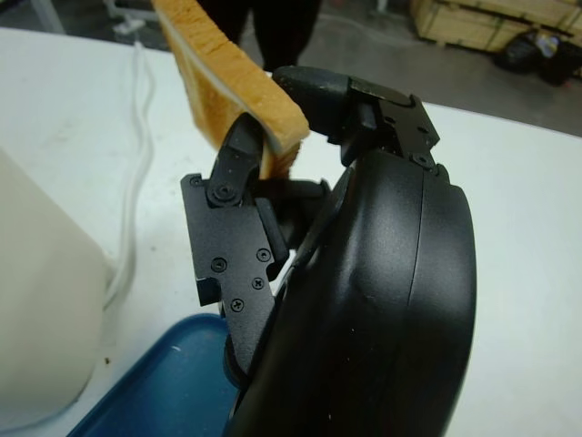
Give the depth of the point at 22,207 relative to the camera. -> Looks like 13.6 centimetres.
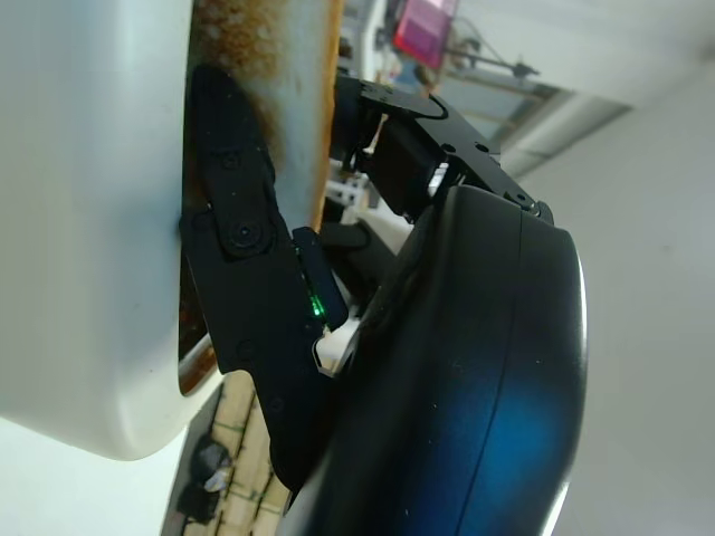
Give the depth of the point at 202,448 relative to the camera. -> Looks like 264.5 centimetres.
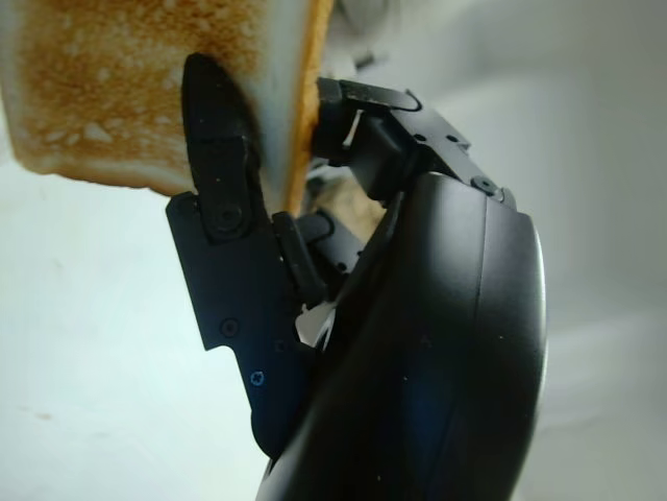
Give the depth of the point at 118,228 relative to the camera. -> Looks like 34.4 centimetres.
